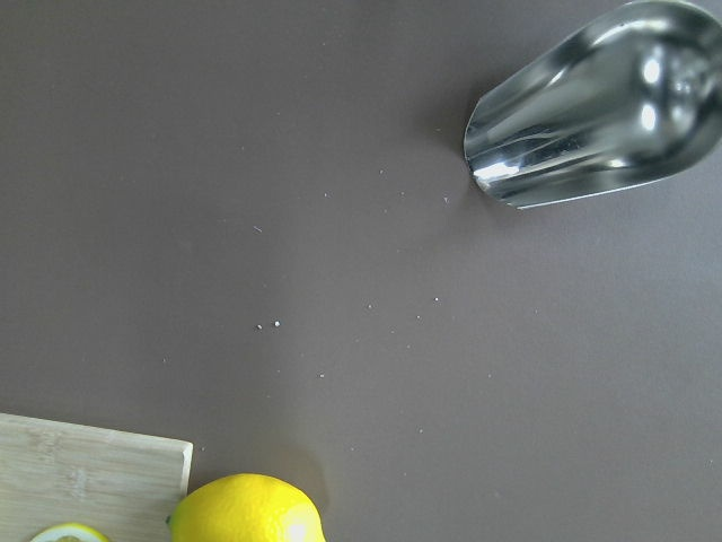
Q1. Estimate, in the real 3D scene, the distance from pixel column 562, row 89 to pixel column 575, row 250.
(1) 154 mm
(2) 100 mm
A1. (2) 100 mm

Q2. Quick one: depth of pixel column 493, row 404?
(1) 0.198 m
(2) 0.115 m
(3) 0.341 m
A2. (3) 0.341 m

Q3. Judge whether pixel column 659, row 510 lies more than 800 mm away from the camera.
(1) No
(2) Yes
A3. (1) No

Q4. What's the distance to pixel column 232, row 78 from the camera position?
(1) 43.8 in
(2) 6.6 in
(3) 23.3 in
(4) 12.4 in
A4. (4) 12.4 in

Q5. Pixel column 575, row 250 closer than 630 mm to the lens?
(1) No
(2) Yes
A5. (2) Yes

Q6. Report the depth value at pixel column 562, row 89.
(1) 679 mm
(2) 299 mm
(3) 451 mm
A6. (2) 299 mm

